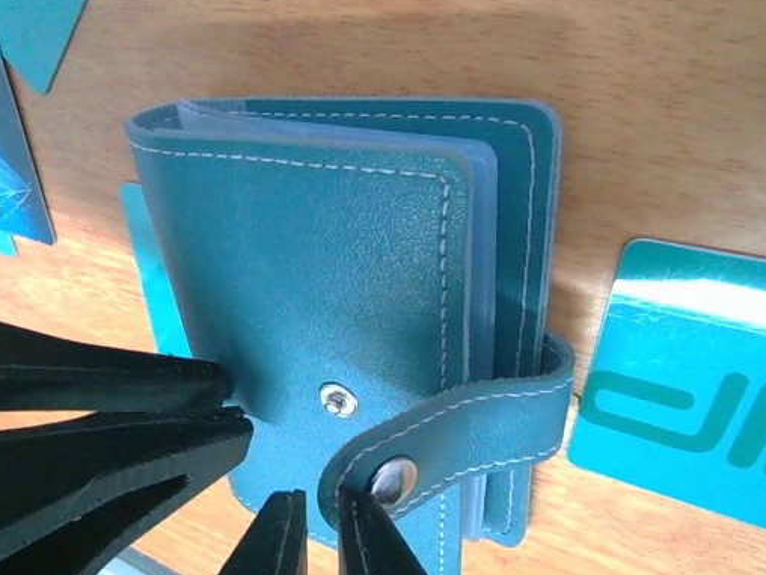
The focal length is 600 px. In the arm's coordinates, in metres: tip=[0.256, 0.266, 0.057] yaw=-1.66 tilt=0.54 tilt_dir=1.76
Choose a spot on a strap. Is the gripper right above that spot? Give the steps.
Strap: at (481, 427)
Going straight down, the gripper lands at: (385, 429)
Error right in the picture ≈ 0.018 m
Error up in the picture ≈ 0.014 m
Picture right, in the arm's axes = (cos(yaw), sin(yaw)) = (cos(-1.66), sin(-1.66)) = (-0.089, -0.996)
Picture up, in the arm's axes = (-sin(yaw), cos(yaw)) = (0.996, -0.089)
Move = error right × picture right + error up × picture up = 0.018 × (-0.089, -0.996) + 0.014 × (0.996, -0.089) = (0.012, -0.019) m
New position = tip + move = (0.256, 0.266) + (0.012, -0.019) = (0.268, 0.247) m
Length of the move = √(0.012² + (-0.019)²) = 0.022 m
Lined up (within 0.02 m)? 0.022 ≥ 0.02, so no
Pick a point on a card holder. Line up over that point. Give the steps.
Card holder: at (327, 266)
Going straight down, the gripper lands at: (385, 429)
Error right in the picture ≈ -0.013 m
Error up in the picture ≈ 0.032 m
Picture right, in the arm's axes = (cos(yaw), sin(yaw)) = (cos(-1.66), sin(-1.66)) = (-0.089, -0.996)
Picture up, in the arm's axes = (-sin(yaw), cos(yaw)) = (0.996, -0.089)
Move = error right × picture right + error up × picture up = -0.013 × (-0.089, -0.996) + 0.032 × (0.996, -0.089) = (0.033, 0.010) m
New position = tip + move = (0.256, 0.266) + (0.033, 0.010) = (0.289, 0.276) m
Length of the move = √(0.033² + 0.010²) = 0.034 m
Lined up to begin with (within 0.02 m)? 0.034 ≥ 0.02, so no
